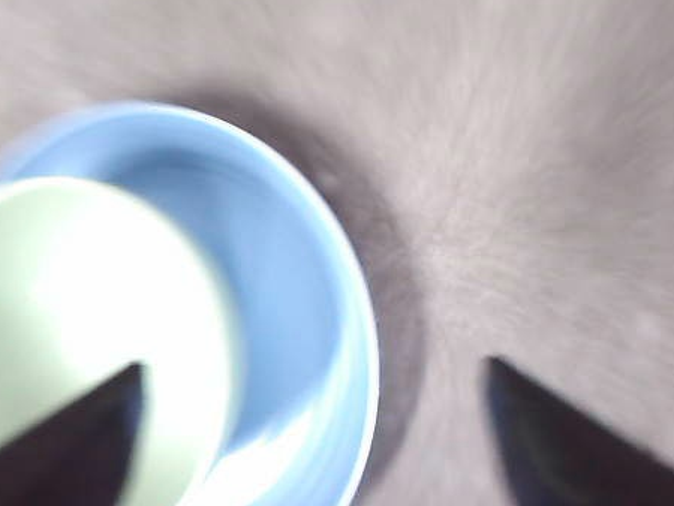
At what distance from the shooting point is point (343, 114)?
0.27m

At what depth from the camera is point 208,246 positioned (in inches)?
10.89

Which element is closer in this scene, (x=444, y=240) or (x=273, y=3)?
(x=444, y=240)

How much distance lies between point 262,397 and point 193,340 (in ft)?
0.12

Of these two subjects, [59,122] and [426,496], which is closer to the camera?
[426,496]

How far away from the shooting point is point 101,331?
0.937 feet

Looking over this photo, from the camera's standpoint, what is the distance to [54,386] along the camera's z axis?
0.29m

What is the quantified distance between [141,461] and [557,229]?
179 millimetres

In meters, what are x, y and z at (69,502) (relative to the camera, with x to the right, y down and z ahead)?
(-0.037, 0.034, 0.094)

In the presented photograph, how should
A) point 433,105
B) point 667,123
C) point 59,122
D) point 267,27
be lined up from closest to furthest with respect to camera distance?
point 667,123, point 433,105, point 267,27, point 59,122

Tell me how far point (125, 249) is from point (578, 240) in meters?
0.17

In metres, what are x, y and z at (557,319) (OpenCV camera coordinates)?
(0.079, 0.024, 0.246)

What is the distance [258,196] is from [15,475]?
0.19 metres

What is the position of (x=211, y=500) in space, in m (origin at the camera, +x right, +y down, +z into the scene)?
(-0.051, 0.100, 0.278)

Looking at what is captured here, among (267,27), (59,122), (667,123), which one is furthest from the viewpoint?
(59,122)

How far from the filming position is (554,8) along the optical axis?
0.806 ft

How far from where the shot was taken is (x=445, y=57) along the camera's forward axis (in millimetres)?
257

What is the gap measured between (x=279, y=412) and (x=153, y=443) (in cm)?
5.0

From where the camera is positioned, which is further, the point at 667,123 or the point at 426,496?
the point at 426,496

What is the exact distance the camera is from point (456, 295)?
0.26 metres

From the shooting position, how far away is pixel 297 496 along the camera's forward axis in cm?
26.4

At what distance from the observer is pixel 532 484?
0.10 metres

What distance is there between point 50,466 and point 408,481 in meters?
0.19
